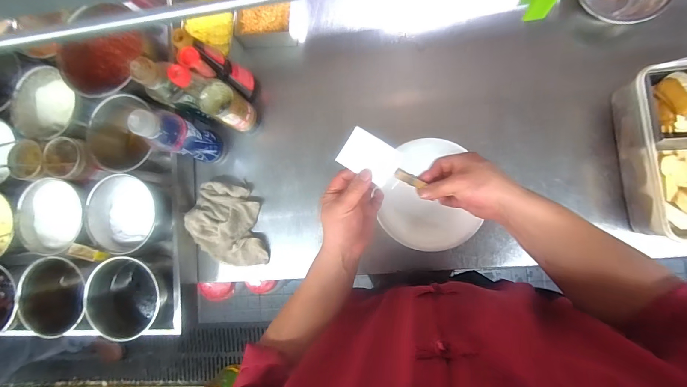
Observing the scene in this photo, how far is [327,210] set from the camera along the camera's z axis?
45.5 centimetres

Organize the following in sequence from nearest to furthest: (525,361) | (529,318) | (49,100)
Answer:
1. (525,361)
2. (529,318)
3. (49,100)

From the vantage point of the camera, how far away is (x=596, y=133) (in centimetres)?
62.9

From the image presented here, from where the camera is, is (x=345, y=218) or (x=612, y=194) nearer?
(x=345, y=218)

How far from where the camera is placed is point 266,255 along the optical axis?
0.69 metres

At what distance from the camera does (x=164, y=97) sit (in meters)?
0.58

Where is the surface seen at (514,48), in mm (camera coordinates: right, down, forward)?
(346, -294, 649)

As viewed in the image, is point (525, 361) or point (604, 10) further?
point (604, 10)

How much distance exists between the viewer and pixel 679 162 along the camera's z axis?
0.55 meters

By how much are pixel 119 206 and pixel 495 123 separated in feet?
2.71

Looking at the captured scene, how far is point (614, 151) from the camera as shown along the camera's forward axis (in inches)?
24.05

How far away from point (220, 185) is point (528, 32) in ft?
2.32

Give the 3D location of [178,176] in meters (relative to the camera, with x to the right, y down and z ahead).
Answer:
(-0.365, -0.037, 0.708)

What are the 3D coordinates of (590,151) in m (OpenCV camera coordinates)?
(0.485, -0.083, 0.629)

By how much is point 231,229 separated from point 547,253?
1.878 ft

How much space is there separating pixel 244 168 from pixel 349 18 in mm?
411

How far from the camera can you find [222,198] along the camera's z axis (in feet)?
2.28

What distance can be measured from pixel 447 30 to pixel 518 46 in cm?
14.5

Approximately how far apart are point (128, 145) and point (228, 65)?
13.87 inches

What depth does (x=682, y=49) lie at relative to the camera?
700 millimetres

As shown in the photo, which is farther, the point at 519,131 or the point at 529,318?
the point at 519,131

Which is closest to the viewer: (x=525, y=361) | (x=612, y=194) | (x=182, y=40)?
(x=525, y=361)

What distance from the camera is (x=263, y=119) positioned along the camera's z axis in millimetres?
728
